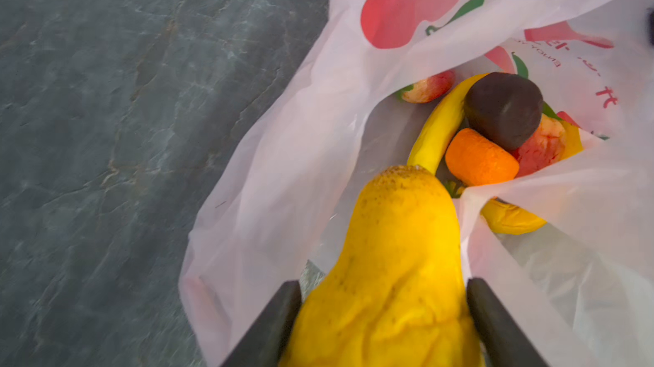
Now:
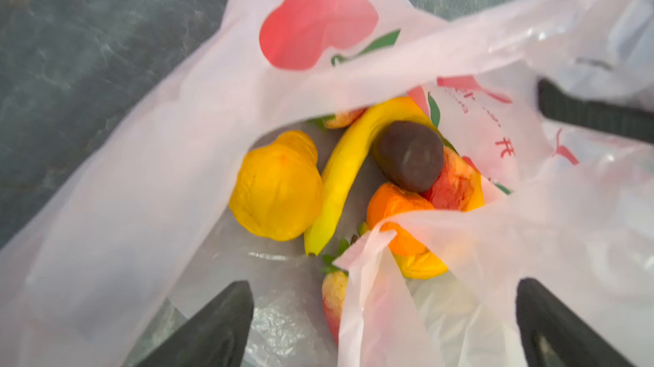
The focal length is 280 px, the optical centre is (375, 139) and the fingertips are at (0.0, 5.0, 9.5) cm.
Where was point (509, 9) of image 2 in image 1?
out of view
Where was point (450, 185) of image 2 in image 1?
[538, 145]
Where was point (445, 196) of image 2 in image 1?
[534, 157]
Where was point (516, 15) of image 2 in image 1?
out of view
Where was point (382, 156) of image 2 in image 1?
[478, 113]
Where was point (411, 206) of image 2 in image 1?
[507, 163]
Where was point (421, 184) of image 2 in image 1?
[513, 141]
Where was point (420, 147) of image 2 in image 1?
[520, 98]
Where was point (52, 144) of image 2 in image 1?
[208, 134]
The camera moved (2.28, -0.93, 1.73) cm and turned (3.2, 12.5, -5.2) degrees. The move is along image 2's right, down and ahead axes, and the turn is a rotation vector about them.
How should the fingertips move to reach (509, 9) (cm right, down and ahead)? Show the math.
Match in image 1: out of view, so can't triangulate
Estimated depth ~ 8.9 cm
Right of the camera ~ 4.2 cm
Down from the camera ~ -3.9 cm
From the fingertips = (right, down, depth) - fingertips = (4.2, -3.9, 8.9) - (0.0, 5.0, 9.5) = (4.2, -8.9, -0.6) cm
Between the fingers? no
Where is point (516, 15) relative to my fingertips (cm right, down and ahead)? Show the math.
Match in image 1: out of view, so can't triangulate
Estimated depth ~ 8.8 cm
Right of the camera ~ 4.4 cm
Down from the camera ~ -3.6 cm
From the fingertips = (right, down, depth) - fingertips = (4.4, -3.6, 8.8) - (0.0, 5.0, 9.5) = (4.4, -8.6, -0.7) cm
Between the fingers? no
